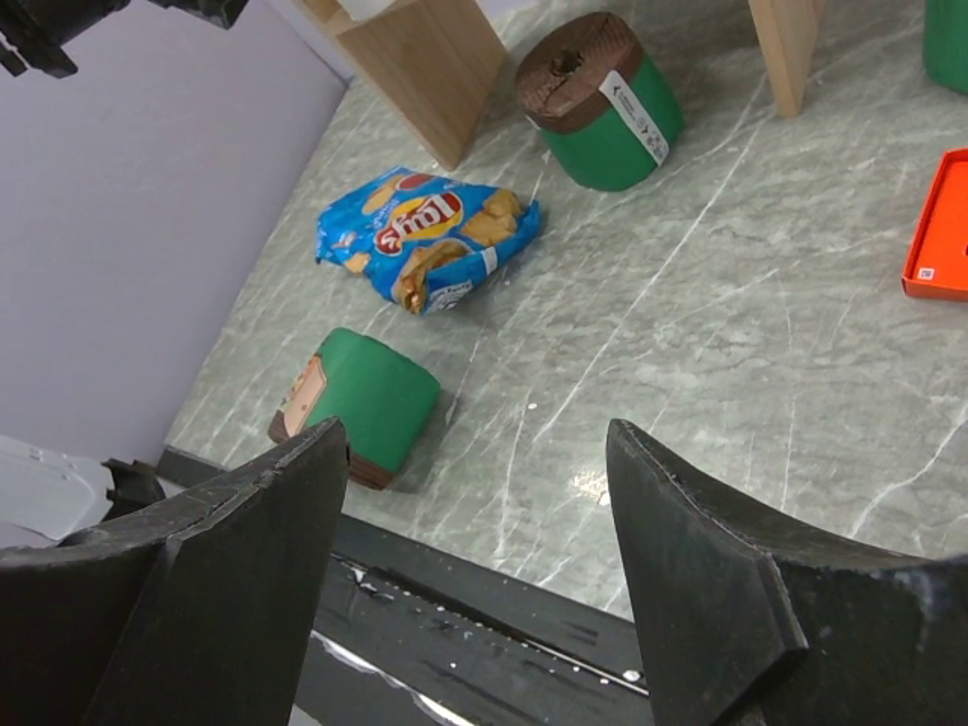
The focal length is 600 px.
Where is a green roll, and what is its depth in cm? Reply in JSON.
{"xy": [596, 97], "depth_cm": 47.3}
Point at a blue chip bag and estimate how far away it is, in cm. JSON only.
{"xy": [428, 235], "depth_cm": 58.5}
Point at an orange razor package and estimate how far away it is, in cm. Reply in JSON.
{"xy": [935, 271], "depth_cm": 35.8}
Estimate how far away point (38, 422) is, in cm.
73.8
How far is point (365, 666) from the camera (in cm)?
47.4
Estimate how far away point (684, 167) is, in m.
0.526
